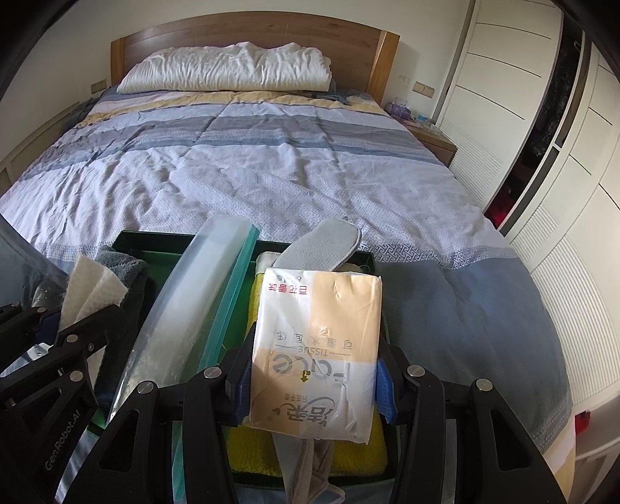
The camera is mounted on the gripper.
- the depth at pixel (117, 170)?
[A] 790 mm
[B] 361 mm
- B
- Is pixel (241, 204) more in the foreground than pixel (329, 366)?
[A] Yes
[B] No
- B
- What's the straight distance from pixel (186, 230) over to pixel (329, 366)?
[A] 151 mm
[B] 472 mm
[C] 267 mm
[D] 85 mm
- C
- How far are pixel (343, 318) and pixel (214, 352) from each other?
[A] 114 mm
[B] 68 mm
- A
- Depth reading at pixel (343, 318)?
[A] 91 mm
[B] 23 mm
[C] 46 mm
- A
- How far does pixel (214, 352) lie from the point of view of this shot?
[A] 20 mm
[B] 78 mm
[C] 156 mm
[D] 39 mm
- C
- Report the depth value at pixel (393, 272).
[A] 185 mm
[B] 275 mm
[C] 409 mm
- B
